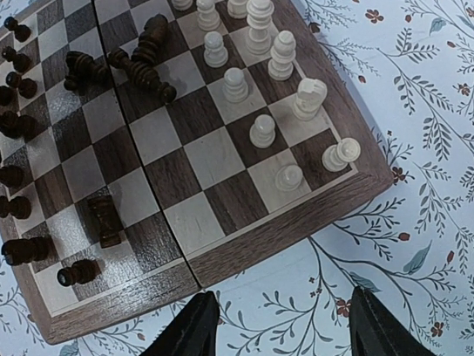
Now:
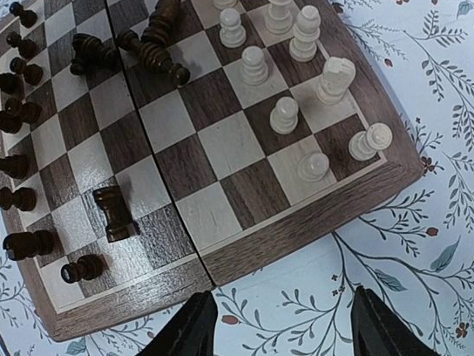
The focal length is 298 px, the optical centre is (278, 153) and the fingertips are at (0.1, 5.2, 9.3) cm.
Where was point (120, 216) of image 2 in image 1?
[112, 223]
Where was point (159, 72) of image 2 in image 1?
[148, 90]
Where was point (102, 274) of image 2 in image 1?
[95, 278]
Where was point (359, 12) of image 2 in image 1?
[335, 31]
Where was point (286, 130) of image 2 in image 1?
[264, 144]
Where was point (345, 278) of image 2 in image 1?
[322, 281]
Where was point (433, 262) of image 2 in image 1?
[406, 265]
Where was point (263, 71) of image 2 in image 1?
[243, 90]
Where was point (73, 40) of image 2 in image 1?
[67, 57]
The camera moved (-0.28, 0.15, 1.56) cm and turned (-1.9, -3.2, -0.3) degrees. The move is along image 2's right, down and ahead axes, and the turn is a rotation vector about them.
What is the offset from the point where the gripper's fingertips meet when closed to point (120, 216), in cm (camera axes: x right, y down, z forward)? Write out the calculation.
In image 1: (112, 223)
Lens distortion: too large to triangulate
Depth: about 15.0 cm
Right of the camera: about -9.0 cm
Down from the camera: about 3.6 cm
From the fingertips = (right, down, depth) - fingertips = (-9.0, 3.6, 15.0) - (0.1, 5.2, 9.3) = (-9.1, -1.6, 5.7) cm
Between the fingers? no
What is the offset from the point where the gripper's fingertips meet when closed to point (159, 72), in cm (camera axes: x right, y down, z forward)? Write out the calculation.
In image 1: (148, 90)
Lens distortion: too large to triangulate
Depth: about 16.3 cm
Right of the camera: about -7.1 cm
Down from the camera: about -4.8 cm
From the fingertips = (right, down, depth) - fingertips = (-7.1, -4.8, 16.3) - (0.1, 5.2, 9.3) = (-7.2, -10.0, 7.0) cm
Between the fingers? no
